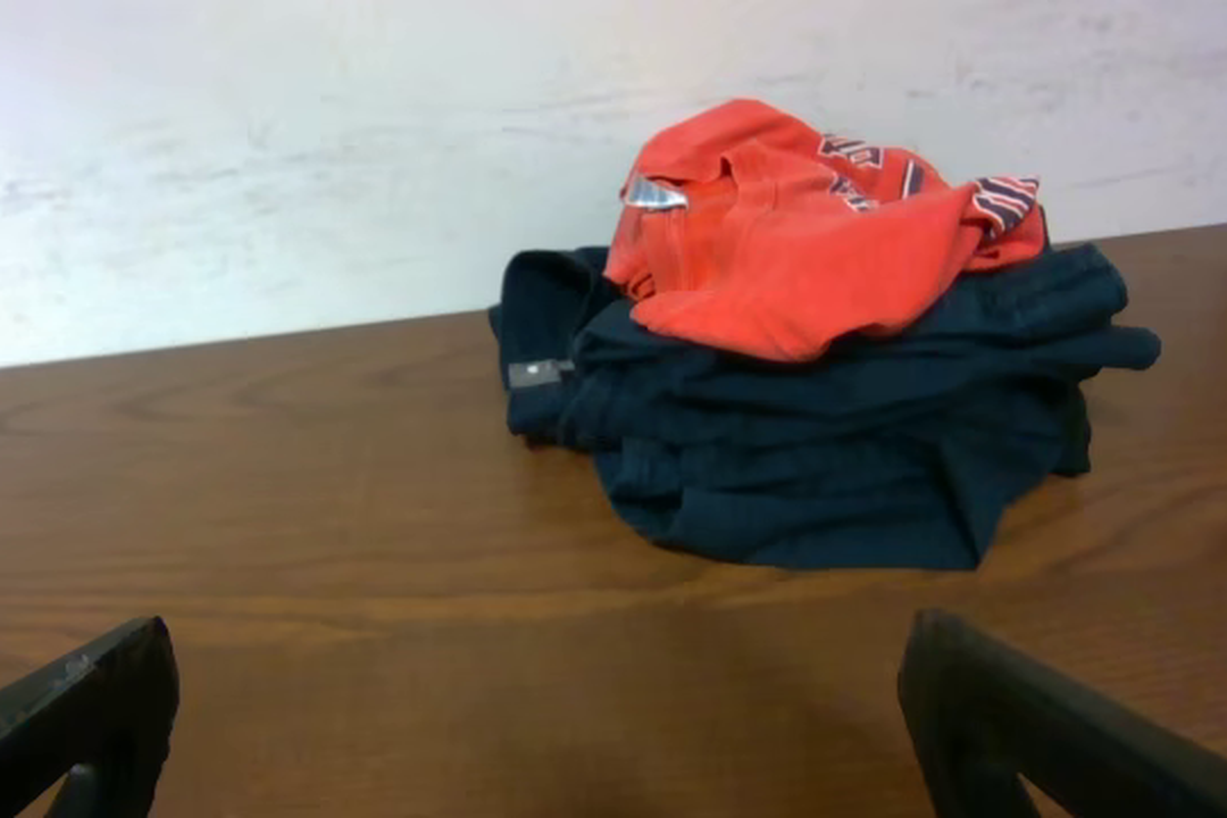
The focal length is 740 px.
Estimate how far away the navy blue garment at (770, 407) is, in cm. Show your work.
Physical span ≈ 28.3 cm
Edges: (510, 409), (1085, 406)
Apparent span = sqrt((1085 - 510)^2 + (409 - 406)^2) = 575 px
Depth = focal length * physical span / apparent span = 740 * 28.3 / 575 = 36.4 cm
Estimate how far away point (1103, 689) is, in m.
0.258
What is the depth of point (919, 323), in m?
0.332
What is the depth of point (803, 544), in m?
0.331
